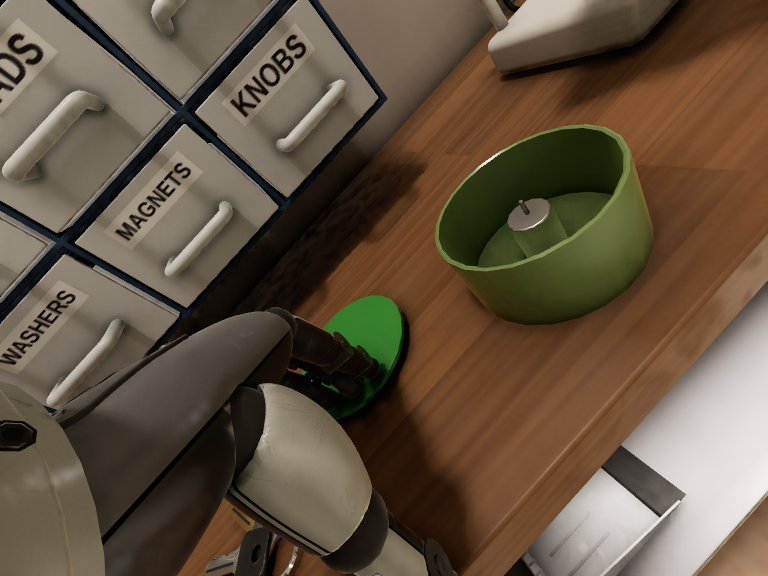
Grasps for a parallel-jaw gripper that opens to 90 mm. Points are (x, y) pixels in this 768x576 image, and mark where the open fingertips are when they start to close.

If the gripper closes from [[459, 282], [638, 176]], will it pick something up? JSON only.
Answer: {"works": true}

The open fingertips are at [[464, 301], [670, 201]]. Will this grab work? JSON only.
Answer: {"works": true}

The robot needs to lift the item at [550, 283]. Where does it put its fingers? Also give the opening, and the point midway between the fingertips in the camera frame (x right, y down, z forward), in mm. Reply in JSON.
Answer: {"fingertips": [[459, 282], [649, 184]], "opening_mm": 90, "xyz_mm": [75, -23, 163]}

